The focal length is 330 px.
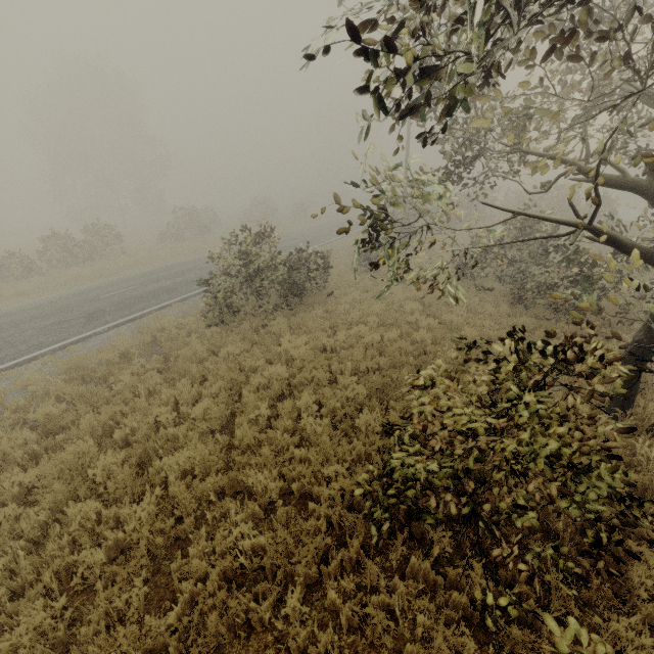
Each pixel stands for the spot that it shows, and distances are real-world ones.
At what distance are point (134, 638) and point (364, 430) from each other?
4273mm

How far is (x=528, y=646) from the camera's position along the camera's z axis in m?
3.29

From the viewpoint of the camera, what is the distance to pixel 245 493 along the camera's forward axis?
559 centimetres

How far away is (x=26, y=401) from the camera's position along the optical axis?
788cm

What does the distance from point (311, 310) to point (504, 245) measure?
25.2 feet

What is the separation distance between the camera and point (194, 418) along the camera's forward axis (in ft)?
24.8

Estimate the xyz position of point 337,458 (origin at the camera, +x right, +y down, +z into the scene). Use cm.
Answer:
(19, 238, 594)

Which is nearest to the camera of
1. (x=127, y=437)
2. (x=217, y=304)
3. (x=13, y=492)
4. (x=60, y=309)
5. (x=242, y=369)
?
(x=13, y=492)

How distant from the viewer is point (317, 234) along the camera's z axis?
98.3 ft

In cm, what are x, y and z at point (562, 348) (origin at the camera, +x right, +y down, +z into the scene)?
(278, 26, 385)

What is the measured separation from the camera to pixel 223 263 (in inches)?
430

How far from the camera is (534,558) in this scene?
4.23m

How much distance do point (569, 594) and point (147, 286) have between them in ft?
60.0

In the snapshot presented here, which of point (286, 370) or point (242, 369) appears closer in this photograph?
point (286, 370)

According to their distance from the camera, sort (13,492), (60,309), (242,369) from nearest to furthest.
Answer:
(13,492) < (242,369) < (60,309)

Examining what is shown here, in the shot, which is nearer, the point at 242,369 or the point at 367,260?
the point at 242,369

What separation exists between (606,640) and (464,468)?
221 cm

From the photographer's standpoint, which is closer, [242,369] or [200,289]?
[242,369]

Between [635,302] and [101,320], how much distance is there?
50.1ft

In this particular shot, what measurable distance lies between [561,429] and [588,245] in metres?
21.5

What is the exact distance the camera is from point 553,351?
3938 mm

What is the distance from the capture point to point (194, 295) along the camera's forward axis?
607 inches
